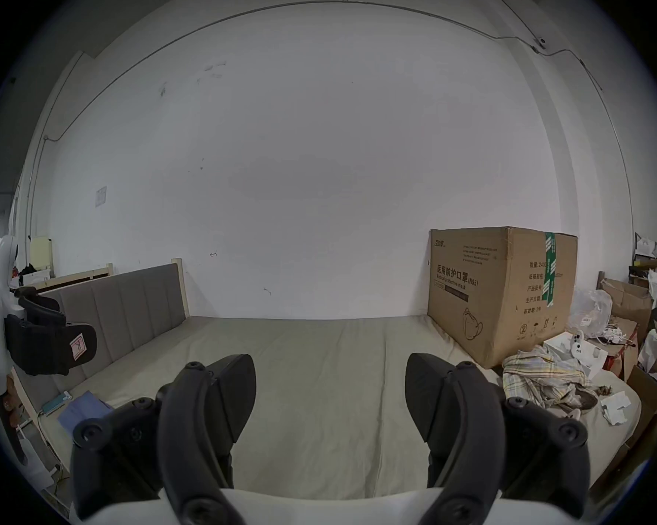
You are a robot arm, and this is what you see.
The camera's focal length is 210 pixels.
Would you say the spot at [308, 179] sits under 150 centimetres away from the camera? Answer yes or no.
yes
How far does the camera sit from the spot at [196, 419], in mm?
roughly 48 millimetres
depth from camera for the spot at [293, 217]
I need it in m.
roughly 1.097 metres
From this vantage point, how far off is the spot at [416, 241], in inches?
roughly 42.9 inches
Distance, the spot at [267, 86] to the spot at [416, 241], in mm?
roughly 1338 millimetres
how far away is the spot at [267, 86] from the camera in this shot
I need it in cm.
roughly 100.3 centimetres
